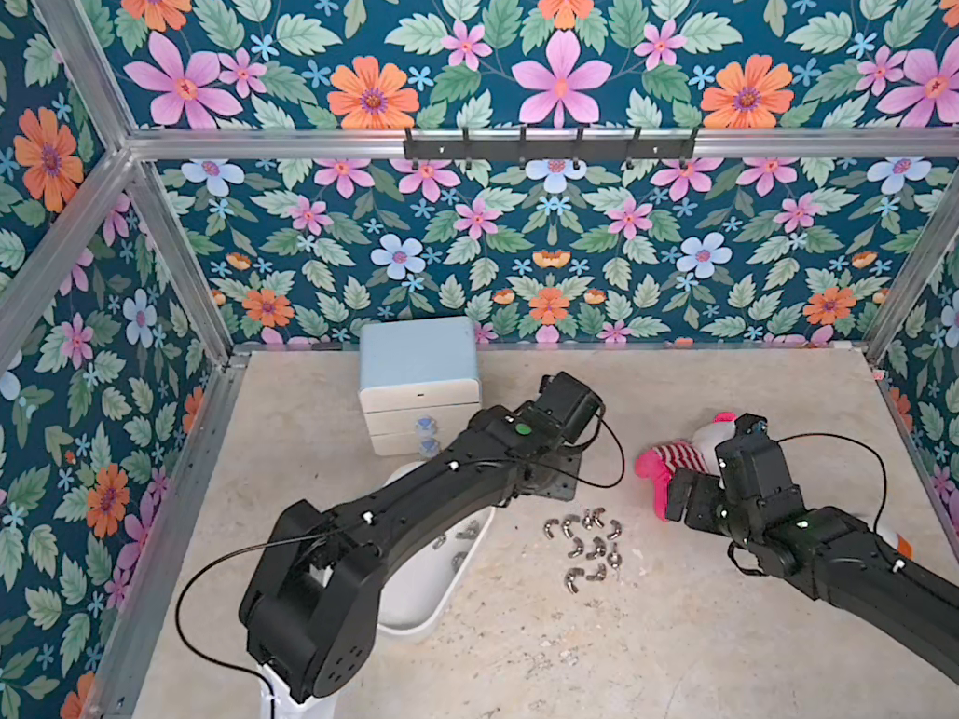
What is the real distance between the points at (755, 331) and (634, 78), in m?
0.536
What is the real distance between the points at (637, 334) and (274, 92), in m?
0.703
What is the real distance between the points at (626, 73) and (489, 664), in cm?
78.8
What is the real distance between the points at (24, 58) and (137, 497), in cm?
59.0
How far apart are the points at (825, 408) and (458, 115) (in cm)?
74.9
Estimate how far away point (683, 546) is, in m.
0.973
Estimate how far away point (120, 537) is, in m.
0.986
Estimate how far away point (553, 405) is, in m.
0.710
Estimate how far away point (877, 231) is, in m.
1.087
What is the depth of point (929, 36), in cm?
85.5
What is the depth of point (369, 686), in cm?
86.2
